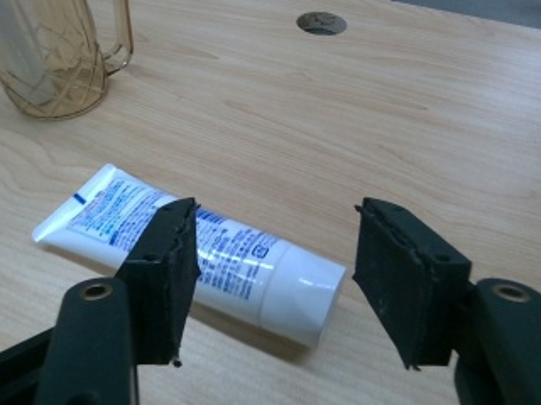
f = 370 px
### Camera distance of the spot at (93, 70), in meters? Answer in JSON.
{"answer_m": 0.253}

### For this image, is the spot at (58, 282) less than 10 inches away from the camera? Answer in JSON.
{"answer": true}

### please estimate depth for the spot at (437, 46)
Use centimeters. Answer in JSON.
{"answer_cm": 34.6}

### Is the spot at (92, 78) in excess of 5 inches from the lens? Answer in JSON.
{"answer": true}

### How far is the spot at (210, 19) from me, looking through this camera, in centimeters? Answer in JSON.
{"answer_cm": 35.8}

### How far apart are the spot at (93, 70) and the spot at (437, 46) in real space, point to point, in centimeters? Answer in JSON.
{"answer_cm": 29.8}

